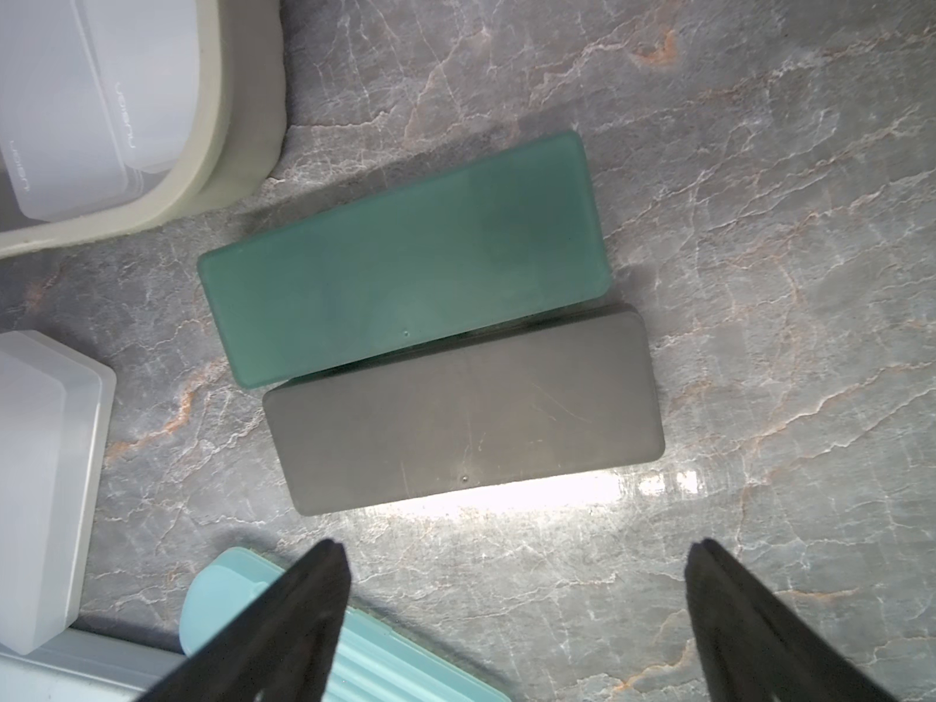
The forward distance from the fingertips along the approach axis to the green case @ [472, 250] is 4.3 in.
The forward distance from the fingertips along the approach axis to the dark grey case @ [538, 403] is 3.5 in.
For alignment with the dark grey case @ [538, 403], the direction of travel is right.
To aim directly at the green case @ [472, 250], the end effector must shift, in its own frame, up.
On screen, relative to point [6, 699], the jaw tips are higher.
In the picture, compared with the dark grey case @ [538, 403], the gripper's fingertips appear lower.
